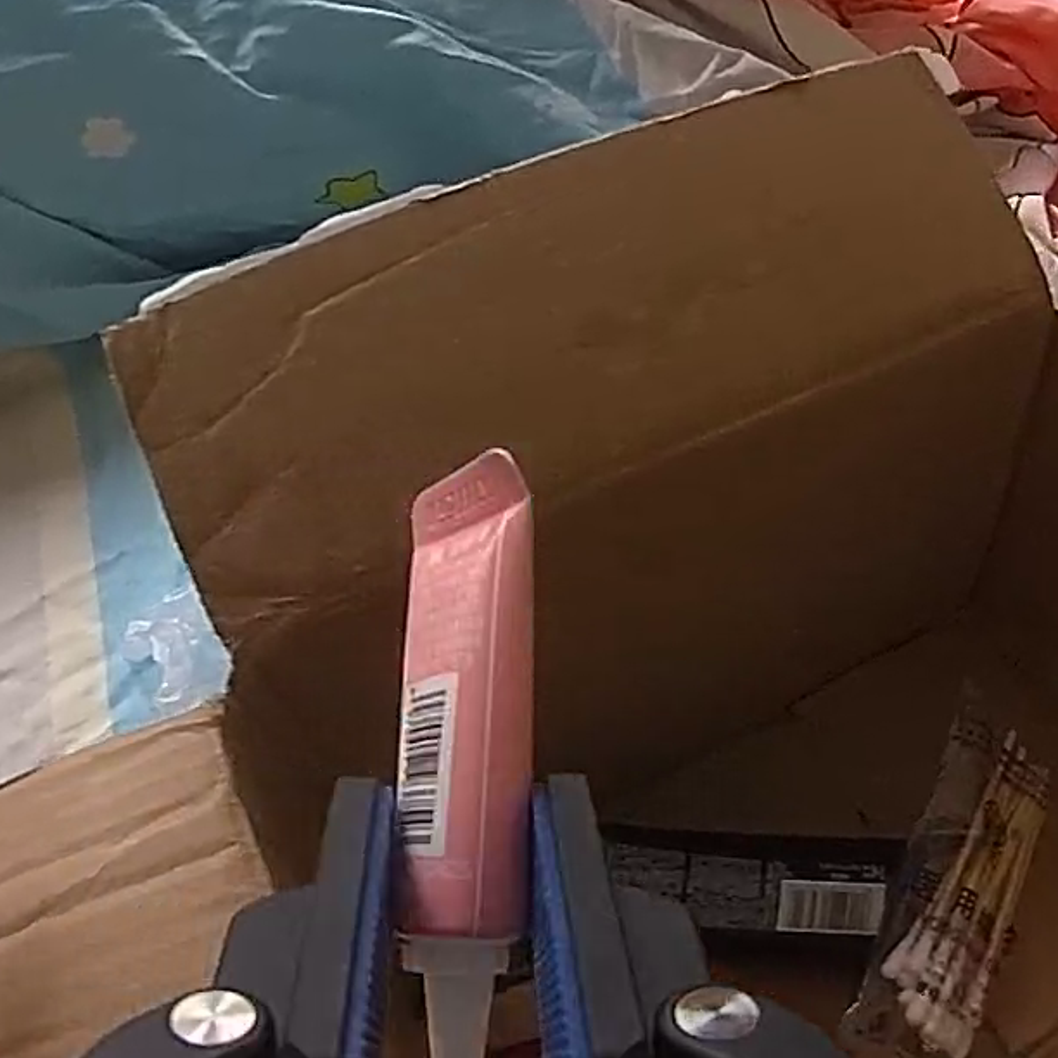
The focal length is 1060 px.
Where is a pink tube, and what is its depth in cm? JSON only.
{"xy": [465, 619], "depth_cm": 12.2}
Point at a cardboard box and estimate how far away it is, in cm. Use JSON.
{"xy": [820, 448], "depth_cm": 25.6}
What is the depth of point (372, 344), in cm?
23.8
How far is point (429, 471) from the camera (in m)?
0.236
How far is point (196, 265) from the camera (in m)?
0.533
